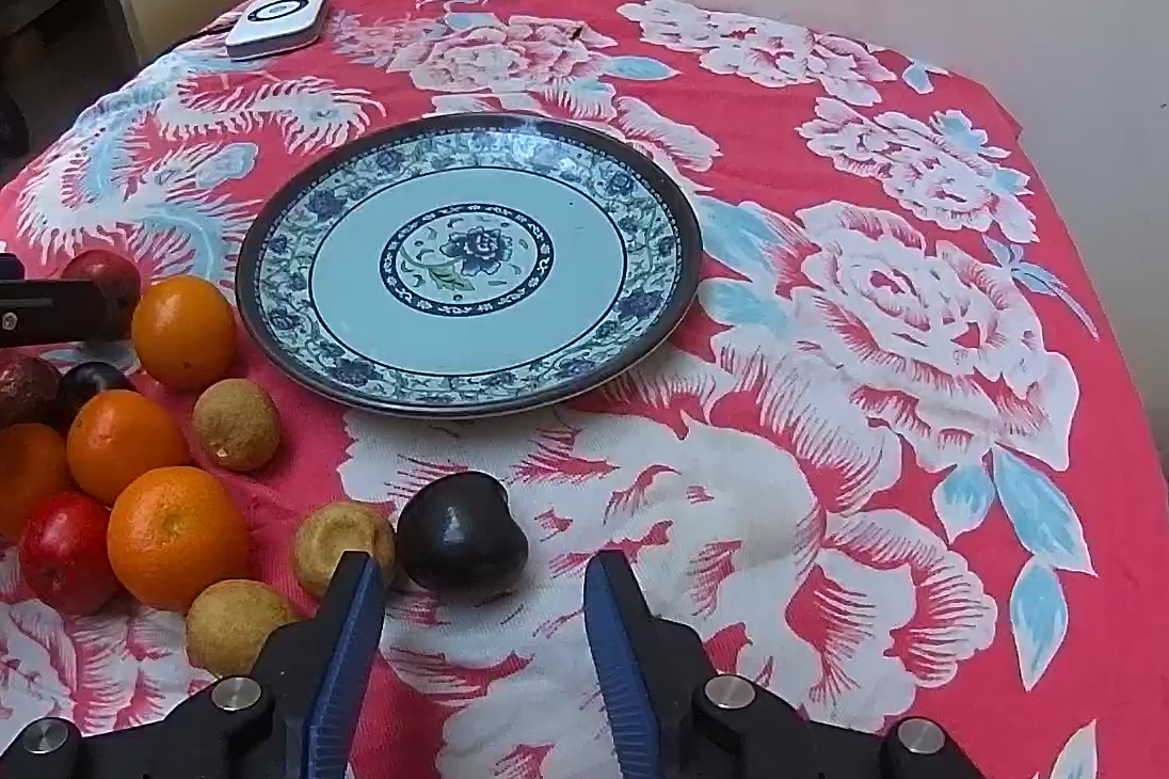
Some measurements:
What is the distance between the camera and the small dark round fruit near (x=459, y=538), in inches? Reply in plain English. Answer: Along the camera's viewing axis, the small dark round fruit near (x=459, y=538) is 5.2 inches out.
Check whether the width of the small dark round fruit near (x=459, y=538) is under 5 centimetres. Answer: yes
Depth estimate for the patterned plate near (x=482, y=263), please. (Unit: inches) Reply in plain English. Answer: Seen from the camera, the patterned plate near (x=482, y=263) lies at a depth of 8.2 inches.
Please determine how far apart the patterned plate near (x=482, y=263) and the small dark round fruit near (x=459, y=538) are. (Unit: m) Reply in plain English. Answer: The distance from the patterned plate near (x=482, y=263) to the small dark round fruit near (x=459, y=538) is 0.105 metres.
